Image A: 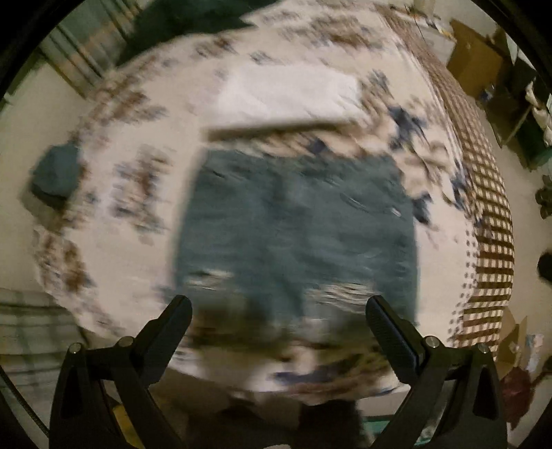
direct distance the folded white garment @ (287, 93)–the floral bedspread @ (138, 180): 455 mm
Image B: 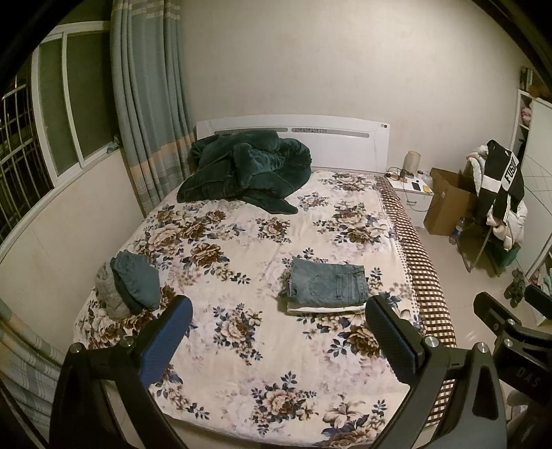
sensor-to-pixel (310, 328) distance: 767 mm
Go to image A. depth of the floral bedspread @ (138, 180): 478 mm
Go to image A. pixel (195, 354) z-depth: 338 mm
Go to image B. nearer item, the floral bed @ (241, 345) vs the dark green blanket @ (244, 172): The floral bed
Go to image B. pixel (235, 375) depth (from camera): 639 mm
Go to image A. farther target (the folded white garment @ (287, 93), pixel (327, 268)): The folded white garment @ (287, 93)
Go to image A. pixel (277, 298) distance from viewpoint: 342 mm
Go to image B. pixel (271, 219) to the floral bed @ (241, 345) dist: 800 mm
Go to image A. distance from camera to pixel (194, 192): 435 mm
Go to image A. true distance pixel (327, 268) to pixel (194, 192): 318 mm
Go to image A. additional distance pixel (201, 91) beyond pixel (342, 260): 211 mm
